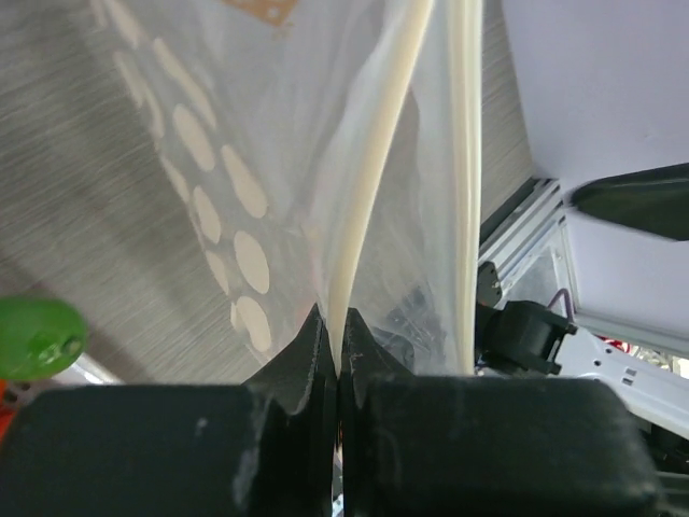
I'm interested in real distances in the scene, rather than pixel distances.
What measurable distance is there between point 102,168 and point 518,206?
555mm

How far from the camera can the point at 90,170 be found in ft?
0.970

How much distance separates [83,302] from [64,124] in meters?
0.124

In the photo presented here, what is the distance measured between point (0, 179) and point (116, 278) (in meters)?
0.095

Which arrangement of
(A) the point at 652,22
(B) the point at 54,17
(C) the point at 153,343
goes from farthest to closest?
(A) the point at 652,22
(C) the point at 153,343
(B) the point at 54,17

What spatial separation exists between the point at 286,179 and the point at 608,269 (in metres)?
0.721

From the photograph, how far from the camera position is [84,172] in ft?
0.963

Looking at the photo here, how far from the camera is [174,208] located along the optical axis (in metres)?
0.335

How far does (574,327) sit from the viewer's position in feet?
1.480

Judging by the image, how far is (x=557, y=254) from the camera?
0.726 m

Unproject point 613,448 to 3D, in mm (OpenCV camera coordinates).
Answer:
(20, 14, 31)

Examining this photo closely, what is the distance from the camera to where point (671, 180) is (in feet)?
0.401

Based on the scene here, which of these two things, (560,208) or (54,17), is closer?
(54,17)

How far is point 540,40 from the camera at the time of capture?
0.576 m

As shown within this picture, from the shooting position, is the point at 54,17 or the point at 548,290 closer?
the point at 54,17

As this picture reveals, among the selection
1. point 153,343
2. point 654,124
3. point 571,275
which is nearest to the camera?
point 153,343

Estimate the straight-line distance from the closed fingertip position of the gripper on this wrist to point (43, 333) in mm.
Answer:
107

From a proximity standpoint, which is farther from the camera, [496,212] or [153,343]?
[496,212]

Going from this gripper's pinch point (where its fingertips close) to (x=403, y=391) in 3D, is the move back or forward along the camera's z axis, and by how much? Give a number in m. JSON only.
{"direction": "back", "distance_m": 0.114}

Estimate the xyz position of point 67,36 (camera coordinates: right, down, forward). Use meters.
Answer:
(-0.184, -0.148, 0.276)

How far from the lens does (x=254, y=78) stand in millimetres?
182

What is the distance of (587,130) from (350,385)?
0.664 meters

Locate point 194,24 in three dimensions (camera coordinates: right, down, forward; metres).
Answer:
(-0.071, -0.110, 0.195)

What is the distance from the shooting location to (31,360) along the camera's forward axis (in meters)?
0.150

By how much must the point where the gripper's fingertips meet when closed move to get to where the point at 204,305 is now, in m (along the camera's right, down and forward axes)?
(-0.118, 0.020, 0.213)

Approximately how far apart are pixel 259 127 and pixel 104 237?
0.190 meters

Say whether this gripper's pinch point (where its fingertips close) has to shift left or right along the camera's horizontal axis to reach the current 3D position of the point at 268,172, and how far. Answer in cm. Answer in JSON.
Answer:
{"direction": "left", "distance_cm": 3.0}
